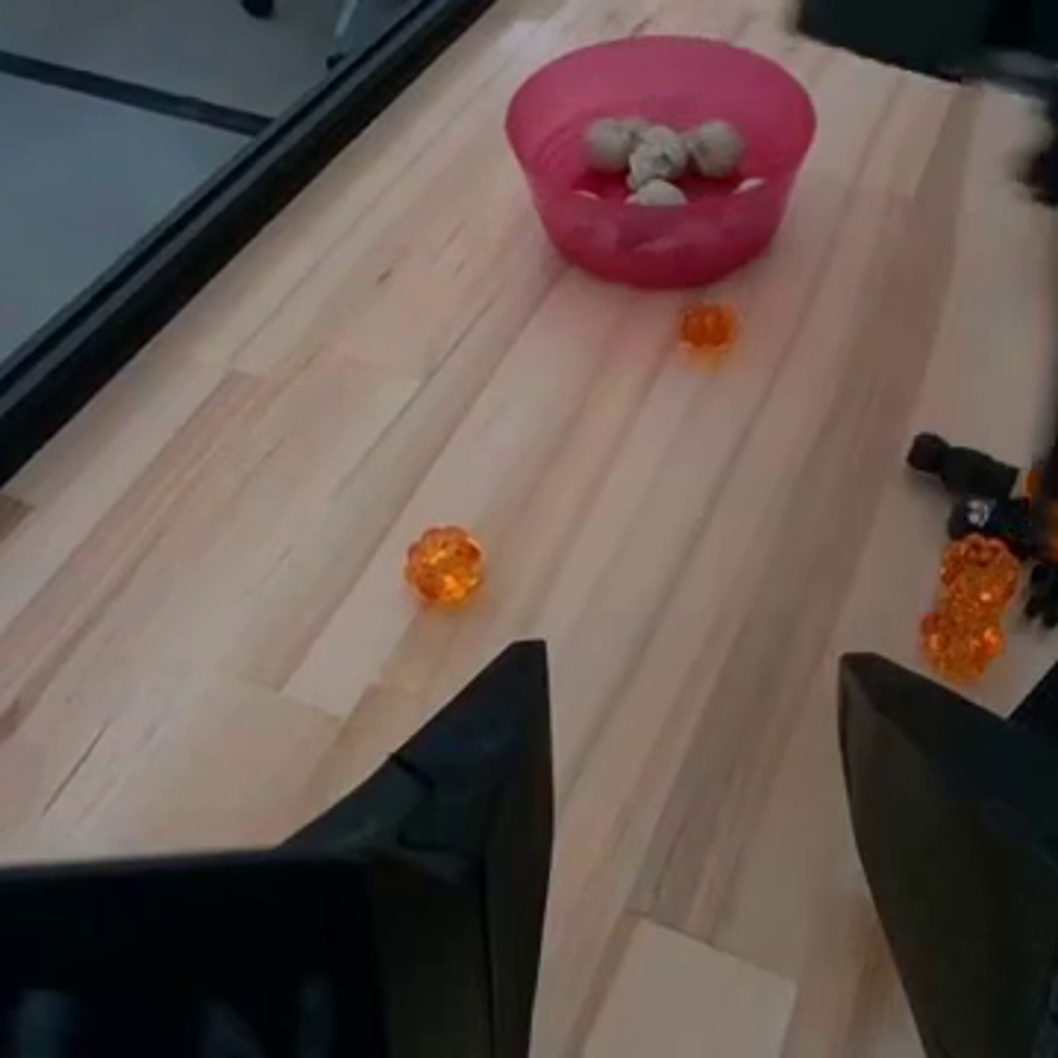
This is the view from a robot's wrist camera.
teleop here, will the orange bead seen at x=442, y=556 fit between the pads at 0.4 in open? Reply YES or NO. NO
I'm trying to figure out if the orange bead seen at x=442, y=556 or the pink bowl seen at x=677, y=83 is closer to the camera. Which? The orange bead
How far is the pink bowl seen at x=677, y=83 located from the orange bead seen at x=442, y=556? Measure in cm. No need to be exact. 24 cm
